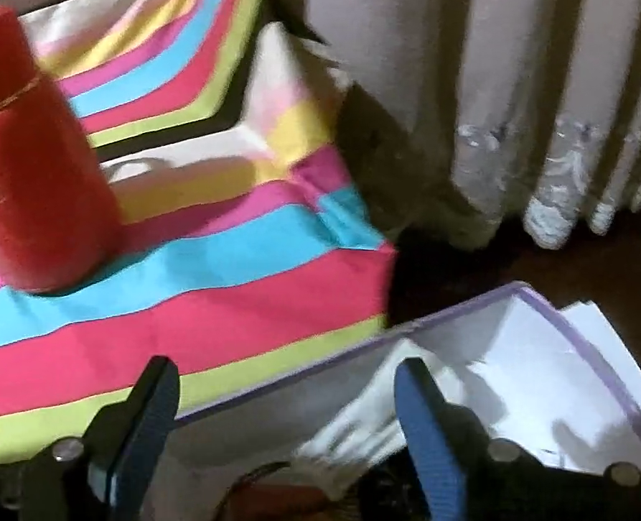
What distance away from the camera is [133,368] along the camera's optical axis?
29.6 centimetres

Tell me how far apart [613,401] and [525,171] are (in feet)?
2.614

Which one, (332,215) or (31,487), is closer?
(31,487)

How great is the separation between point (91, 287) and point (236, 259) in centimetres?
12.9

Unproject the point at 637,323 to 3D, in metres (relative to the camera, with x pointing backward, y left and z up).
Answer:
(-1.025, -0.907, -0.178)

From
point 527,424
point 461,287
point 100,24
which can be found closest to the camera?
point 527,424

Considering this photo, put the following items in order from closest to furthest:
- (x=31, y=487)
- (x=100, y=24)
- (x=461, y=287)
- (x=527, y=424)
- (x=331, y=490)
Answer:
1. (x=31, y=487)
2. (x=331, y=490)
3. (x=527, y=424)
4. (x=100, y=24)
5. (x=461, y=287)

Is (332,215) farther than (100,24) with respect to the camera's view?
No

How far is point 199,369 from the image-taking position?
0.979ft

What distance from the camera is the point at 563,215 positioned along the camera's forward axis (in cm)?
99.6

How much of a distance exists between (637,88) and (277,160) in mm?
883

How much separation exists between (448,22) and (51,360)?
738 millimetres

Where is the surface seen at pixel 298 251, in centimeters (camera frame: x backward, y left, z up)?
(-36.4, 1.8, 0.7)

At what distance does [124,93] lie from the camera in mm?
582

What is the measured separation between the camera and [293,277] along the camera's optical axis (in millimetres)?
349

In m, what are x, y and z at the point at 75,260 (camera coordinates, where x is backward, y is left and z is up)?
(-0.330, 0.203, 0.000)

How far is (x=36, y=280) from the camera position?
1.045 feet

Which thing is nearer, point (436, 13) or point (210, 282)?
point (210, 282)

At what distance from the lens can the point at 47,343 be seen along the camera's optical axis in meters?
0.306

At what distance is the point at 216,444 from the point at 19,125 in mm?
264

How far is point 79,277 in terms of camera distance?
0.342m

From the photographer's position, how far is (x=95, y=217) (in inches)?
13.30

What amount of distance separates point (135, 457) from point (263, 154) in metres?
0.409
